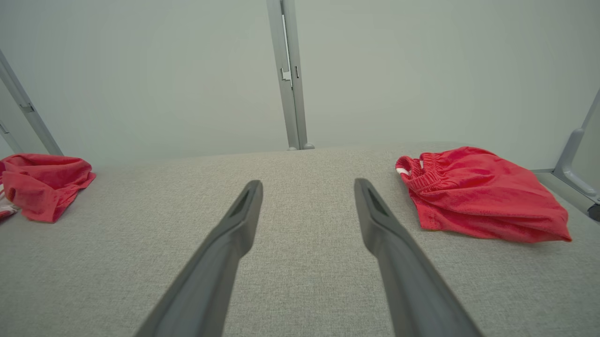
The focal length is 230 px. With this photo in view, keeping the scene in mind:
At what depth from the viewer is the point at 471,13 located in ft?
1.931

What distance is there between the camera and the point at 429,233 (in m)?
0.257

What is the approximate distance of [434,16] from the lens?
0.600 metres

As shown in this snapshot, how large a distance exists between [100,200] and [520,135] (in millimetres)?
1148

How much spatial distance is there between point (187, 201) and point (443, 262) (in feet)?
1.123

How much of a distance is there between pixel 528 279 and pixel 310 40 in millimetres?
675

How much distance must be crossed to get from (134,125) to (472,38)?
1107 millimetres

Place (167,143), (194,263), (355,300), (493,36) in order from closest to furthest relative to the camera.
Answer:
(194,263) → (355,300) → (493,36) → (167,143)

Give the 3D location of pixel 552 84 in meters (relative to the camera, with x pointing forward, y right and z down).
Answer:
(0.650, 0.770, -0.253)

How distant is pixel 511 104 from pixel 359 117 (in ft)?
1.538

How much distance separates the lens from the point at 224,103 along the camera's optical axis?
753 millimetres

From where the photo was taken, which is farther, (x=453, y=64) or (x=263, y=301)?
(x=453, y=64)

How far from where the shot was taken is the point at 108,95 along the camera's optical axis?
768mm

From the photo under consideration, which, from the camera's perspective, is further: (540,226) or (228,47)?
(228,47)

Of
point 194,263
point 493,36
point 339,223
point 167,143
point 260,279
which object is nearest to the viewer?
point 194,263

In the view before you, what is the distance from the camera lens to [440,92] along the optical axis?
2.276 feet

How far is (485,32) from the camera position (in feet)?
1.988

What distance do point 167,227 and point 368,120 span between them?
25.59 inches

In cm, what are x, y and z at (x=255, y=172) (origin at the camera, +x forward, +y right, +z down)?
(41.5, -7.6, 0.8)

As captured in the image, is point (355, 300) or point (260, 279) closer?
point (355, 300)

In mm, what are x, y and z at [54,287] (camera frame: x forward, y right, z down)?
(248, -279, 137)

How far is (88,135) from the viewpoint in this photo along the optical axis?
851 mm

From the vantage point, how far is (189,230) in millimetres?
297
